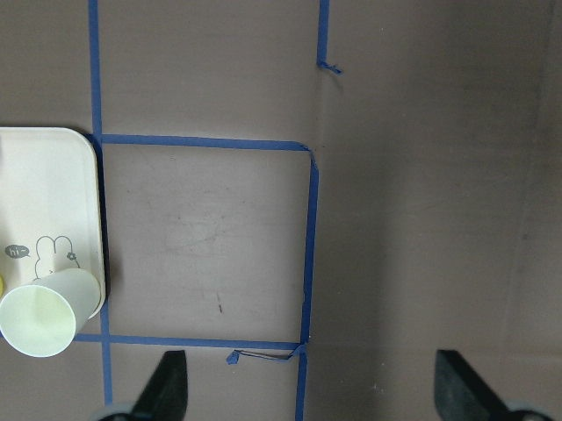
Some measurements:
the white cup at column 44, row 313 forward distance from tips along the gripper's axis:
11.0 inches
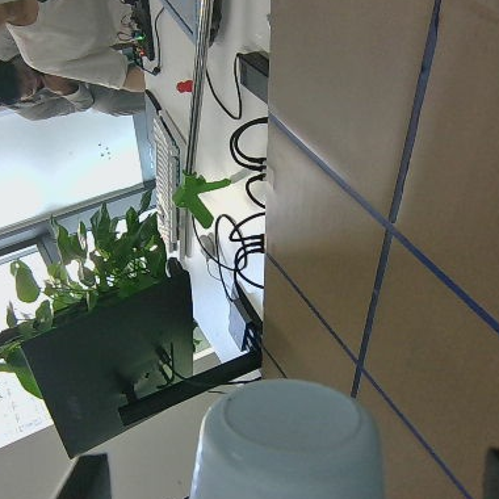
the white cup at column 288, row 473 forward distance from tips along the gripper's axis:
0.5 inches
